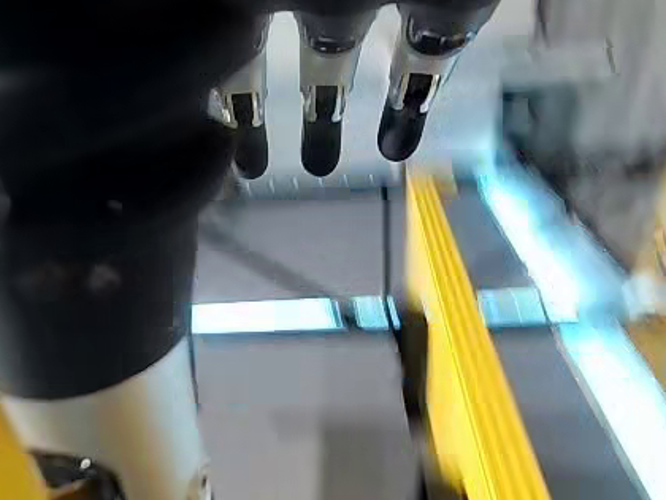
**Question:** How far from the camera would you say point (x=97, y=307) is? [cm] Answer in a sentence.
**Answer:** The range from the camera to point (x=97, y=307) is 6.5 cm.

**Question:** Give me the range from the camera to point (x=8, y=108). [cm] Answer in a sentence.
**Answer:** Point (x=8, y=108) lies at roughly 4.6 cm from the camera.

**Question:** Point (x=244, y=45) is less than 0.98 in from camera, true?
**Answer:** No.

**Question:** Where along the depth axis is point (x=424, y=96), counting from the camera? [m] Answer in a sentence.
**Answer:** The z-distance from the camera to point (x=424, y=96) is 0.141 m.

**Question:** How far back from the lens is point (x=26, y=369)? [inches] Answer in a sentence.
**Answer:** The estimated depth of point (x=26, y=369) from the camera is 2.7 in.

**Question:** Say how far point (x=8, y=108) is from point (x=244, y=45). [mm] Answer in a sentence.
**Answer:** Point (x=244, y=45) lies at a distance from point (x=8, y=108) of about 28 mm.

